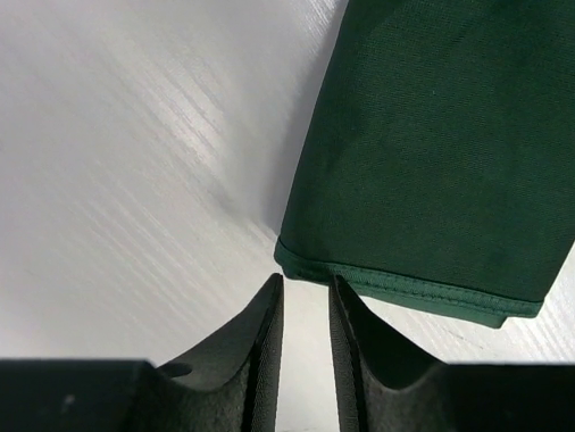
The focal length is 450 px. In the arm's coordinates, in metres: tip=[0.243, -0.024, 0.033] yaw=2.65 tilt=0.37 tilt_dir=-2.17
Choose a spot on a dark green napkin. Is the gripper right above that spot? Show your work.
Dark green napkin: at (486, 76)
Going straight down, the gripper lands at: (304, 286)
Gap right in the picture ≈ 0.049 m
Gap up in the picture ≈ 0.068 m
Picture right, in the arm's axes = (cos(yaw), sin(yaw)) = (cos(2.65), sin(2.65)) = (-0.882, 0.472)
Picture up, in the arm's axes = (-sin(yaw), cos(yaw)) = (-0.472, -0.882)
Move = gap right * picture right + gap up * picture up = 0.049 * (-0.882, 0.472) + 0.068 * (-0.472, -0.882) = (-0.075, -0.037) m
Target = tip + move = (0.243, -0.024) + (-0.075, -0.037) = (0.168, -0.061) m
Distance to move = sqrt((-0.075)^2 + (-0.037)^2) = 0.084 m
Lined up (within 0.02 m)? 0.084 >= 0.02, so no
